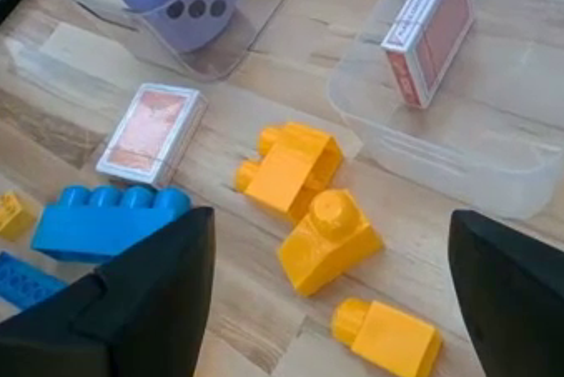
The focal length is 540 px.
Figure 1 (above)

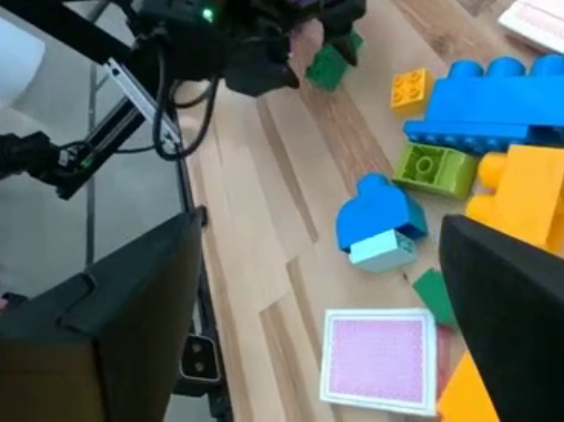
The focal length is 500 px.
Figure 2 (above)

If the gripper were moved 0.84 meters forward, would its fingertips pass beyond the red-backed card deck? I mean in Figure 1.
Yes
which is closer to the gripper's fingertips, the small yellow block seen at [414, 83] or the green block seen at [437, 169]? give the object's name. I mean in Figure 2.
green block
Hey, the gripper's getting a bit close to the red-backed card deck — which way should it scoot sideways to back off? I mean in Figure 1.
right
